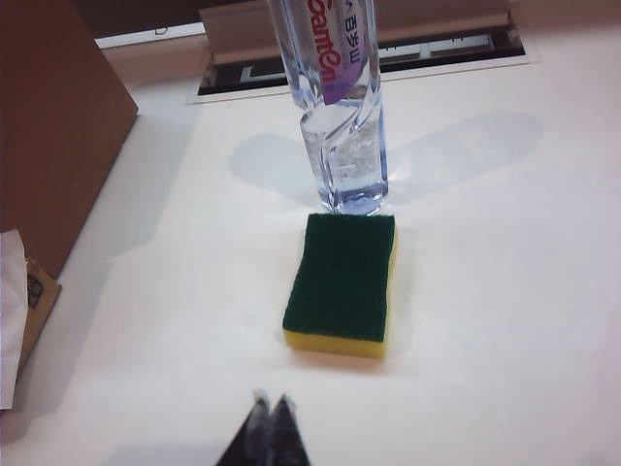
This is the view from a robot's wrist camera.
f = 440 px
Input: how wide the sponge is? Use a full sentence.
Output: The estimated width of the sponge is 67 mm.
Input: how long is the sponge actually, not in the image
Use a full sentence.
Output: Along its longest axis, the sponge measures 104 mm.
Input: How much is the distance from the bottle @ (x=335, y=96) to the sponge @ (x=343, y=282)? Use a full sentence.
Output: Measured point to point, the bottle and the sponge are 125 mm apart.
